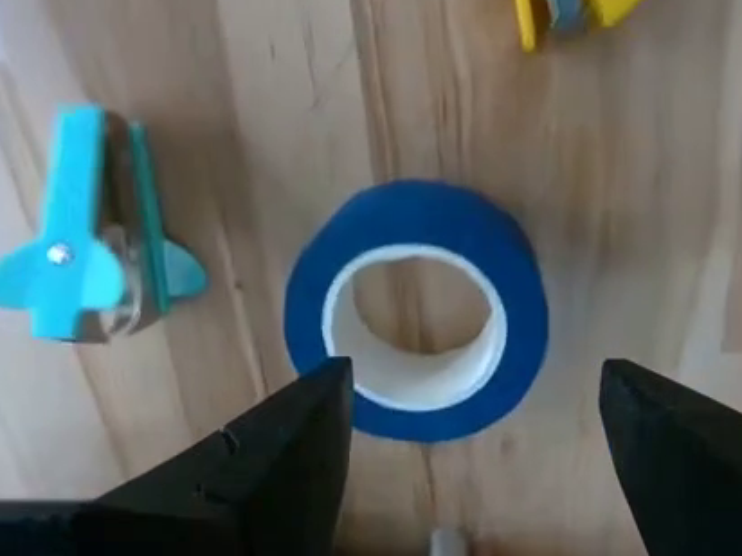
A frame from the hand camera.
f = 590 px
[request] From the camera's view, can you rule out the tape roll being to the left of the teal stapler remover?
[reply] yes
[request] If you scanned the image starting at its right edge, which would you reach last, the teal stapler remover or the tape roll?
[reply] the teal stapler remover
